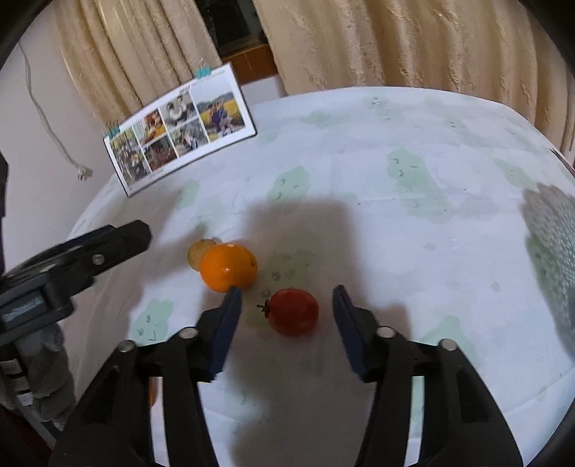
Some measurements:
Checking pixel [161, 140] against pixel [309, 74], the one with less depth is pixel [161, 140].
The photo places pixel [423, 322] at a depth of 10.4 cm.
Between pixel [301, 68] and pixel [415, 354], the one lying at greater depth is pixel [301, 68].
